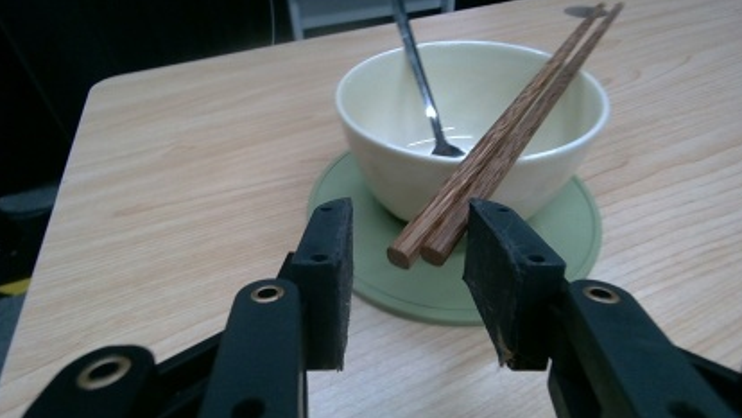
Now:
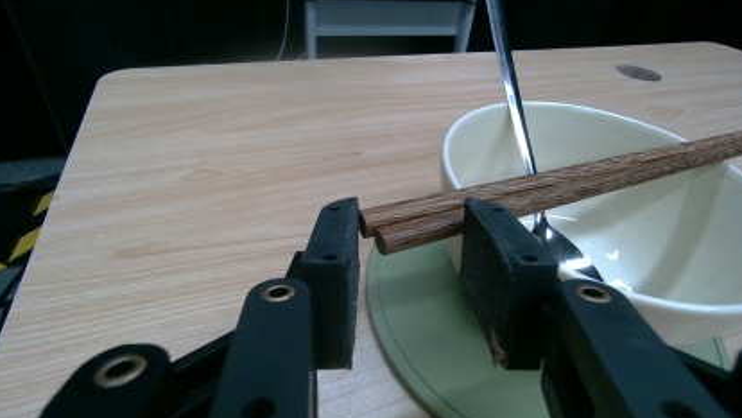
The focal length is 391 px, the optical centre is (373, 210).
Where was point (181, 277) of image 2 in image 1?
[164, 223]
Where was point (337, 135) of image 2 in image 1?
[294, 104]
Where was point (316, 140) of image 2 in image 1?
[275, 111]
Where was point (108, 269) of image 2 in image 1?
[107, 225]
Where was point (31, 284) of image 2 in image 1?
[50, 241]
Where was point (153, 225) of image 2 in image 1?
[140, 191]
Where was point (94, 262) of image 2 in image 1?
[96, 222]
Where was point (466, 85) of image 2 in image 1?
hidden
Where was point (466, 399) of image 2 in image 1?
[381, 277]
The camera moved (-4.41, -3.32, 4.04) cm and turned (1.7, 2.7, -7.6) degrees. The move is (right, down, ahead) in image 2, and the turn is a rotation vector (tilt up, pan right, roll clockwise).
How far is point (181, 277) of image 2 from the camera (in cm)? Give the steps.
In image 1: (164, 223)
Lens distortion: small
Corrected for the turn = (164, 223) rotated by (-1.7, -2.7, 7.6) degrees = (139, 205)
Disparity in y = 205 - 277 = -72 px
Pixels from centre = 205 - 210 = -5 px
Depth = (focal length × move down - pixels from centre × move ahead) / disparity = (391 × (-3.32) - (-5) × 4.04) / (-72) = (-1298.12 - (-20.2)) / (-72) = -1277.92 / (-72) = 17.7 cm
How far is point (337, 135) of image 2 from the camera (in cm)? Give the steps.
In image 1: (294, 104)
Lens distortion: small
Corrected for the turn = (294, 104) rotated by (-1.7, -2.7, 7.6) degrees = (289, 105)
Disparity in x = 289 - 337 = -48 px
Pixels from centre = 289 - 373 = -84 px
Depth = (focal length × move right - pixels from centre × move ahead) / disparity = (391 × (-4.41) - (-84) × 4.04) / (-48) = (-1724.31 - (-339.36)) / (-48) = -1384.95 / (-48) = 28.9 cm
